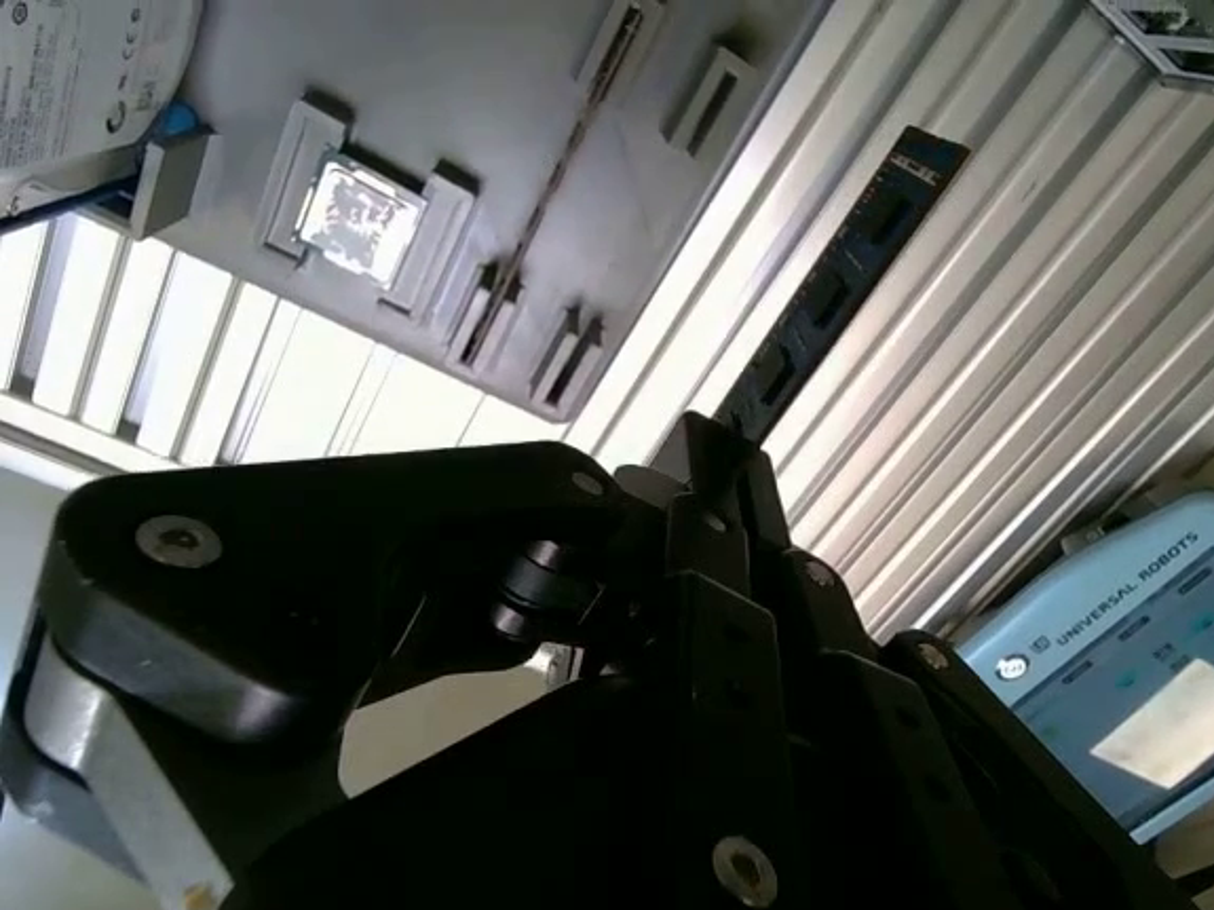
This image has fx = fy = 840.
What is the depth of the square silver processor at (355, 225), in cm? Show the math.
Actual span ~ 3.6 cm
Endpoints: (336, 265), (380, 177)
Apparent span = sqrt((380 - 336)**2 + (265 - 177)**2) = 98 px
Depth = focal length * actual span / apparent span = 840 * 3.6 / 98 = 30.9 cm
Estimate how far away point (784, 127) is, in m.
0.307
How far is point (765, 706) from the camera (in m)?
0.082
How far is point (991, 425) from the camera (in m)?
0.382
